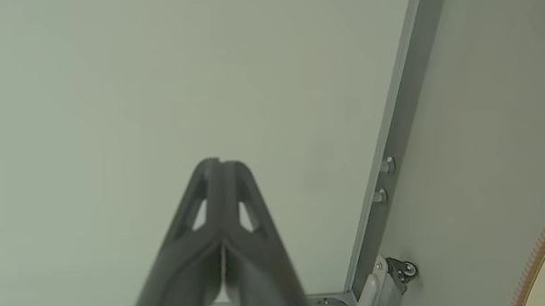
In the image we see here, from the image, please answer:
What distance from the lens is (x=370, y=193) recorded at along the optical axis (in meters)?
1.049

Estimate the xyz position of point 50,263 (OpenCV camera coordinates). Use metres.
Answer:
(-0.514, 0.260, 0.978)

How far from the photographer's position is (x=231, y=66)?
32.71 inches

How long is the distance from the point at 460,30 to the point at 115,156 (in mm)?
688

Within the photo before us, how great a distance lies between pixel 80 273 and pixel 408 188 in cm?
77.3

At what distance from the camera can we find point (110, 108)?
823 millimetres

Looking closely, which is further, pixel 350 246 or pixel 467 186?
pixel 350 246

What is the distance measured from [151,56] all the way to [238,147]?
0.848 ft

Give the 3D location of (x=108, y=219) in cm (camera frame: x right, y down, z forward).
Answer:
(-36.1, 14.8, 94.8)

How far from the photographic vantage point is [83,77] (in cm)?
78.1

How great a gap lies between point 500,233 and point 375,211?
0.406 meters

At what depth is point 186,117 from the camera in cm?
86.5

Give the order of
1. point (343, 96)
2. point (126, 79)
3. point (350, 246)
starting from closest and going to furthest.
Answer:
point (126, 79) < point (343, 96) < point (350, 246)

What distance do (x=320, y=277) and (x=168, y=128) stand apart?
1.868 feet

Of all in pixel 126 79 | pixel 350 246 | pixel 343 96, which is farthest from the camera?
pixel 350 246

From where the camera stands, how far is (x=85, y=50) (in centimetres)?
75.8

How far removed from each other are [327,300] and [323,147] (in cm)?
45.1

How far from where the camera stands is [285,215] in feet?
3.405

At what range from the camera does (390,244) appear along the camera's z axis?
3.655 ft

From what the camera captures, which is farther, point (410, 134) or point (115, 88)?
point (410, 134)

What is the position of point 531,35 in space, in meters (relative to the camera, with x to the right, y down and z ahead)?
(0.363, -0.166, 0.674)

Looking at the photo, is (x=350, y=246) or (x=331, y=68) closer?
(x=331, y=68)

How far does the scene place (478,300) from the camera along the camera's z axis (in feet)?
2.678
